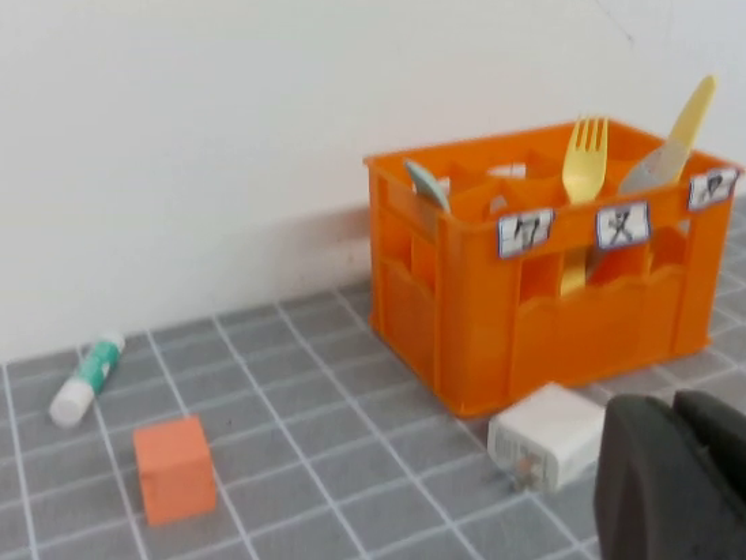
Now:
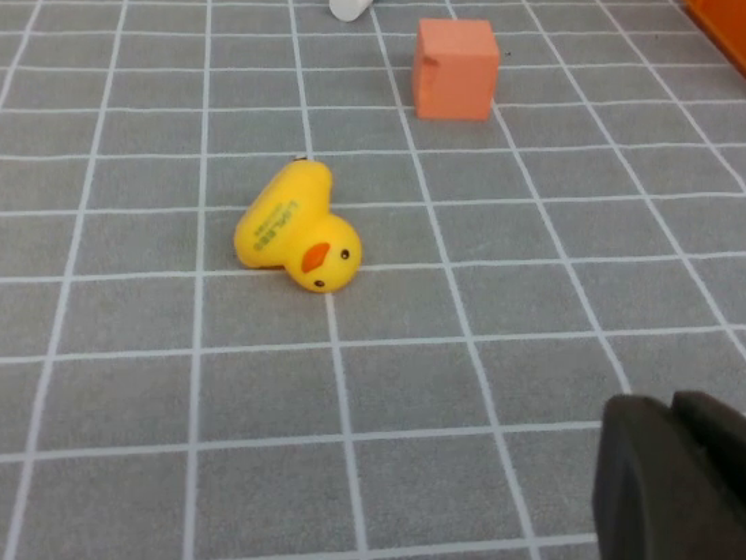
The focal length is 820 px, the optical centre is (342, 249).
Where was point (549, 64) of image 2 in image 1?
[266, 424]
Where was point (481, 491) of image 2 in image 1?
out of view
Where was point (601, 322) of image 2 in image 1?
out of view
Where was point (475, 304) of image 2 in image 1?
out of view
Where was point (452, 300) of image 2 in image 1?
out of view
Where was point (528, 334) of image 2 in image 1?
out of view
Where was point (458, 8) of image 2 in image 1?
[178, 380]
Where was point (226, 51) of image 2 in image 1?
out of view
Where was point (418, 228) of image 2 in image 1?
out of view
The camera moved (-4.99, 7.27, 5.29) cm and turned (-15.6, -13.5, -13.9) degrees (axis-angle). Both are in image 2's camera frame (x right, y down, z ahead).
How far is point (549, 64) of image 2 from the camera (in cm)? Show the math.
Same point in image 1: (266, 424)
Lens distortion: small
With the camera's turn undone = (266, 424) rotated by (15.6, 13.5, 13.9) degrees = (447, 200)
Parallax in y = 200 − 64 = 136 px
Pixels from centre = 200 − 249 = -49 px
Depth = (focal length × move down − pixels from centre × move ahead) ÷ parallax = (820 × 7.27 − (-49) × 5.29) ÷ 136 = (5961.4 − (-259.21)) ÷ 136 = 6220.61 ÷ 136 = 45.7 cm
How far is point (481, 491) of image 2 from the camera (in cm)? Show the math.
Same point in image 1: out of view, so can't triangulate
Depth ≈ 25.4 cm
